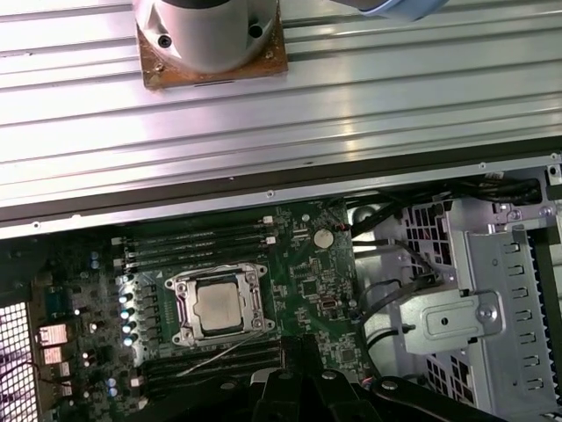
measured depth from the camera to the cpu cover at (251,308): 34.6 cm
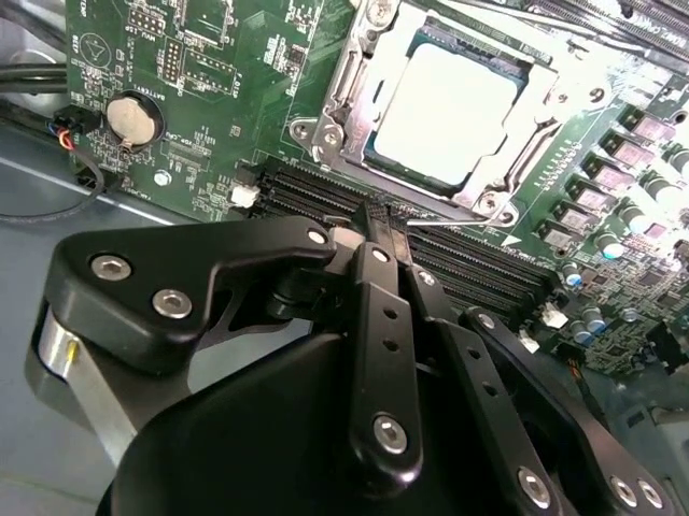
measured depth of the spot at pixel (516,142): 15.8 cm
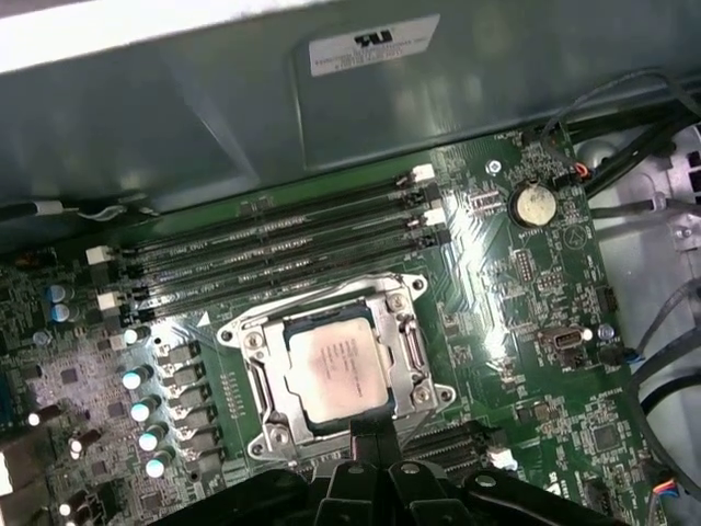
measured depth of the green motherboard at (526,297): 21.6 cm
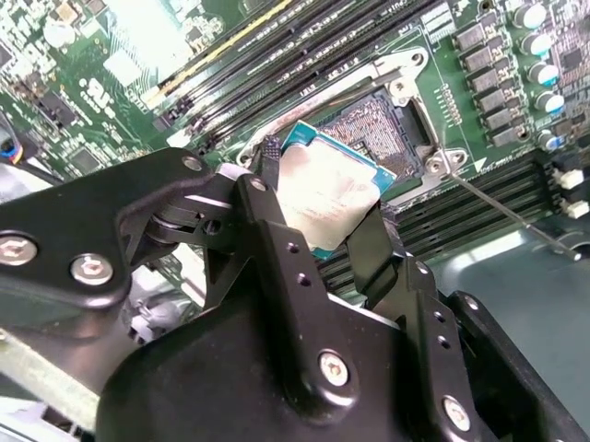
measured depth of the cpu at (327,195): 14.5 cm
